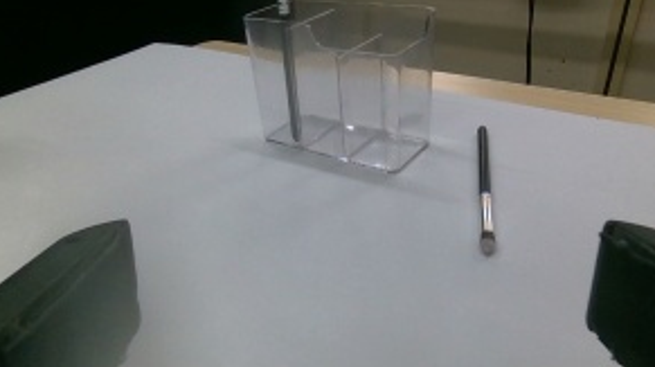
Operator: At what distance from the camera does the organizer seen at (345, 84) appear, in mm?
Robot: About 327 mm
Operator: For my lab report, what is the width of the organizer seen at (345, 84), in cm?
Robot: About 13.5 cm
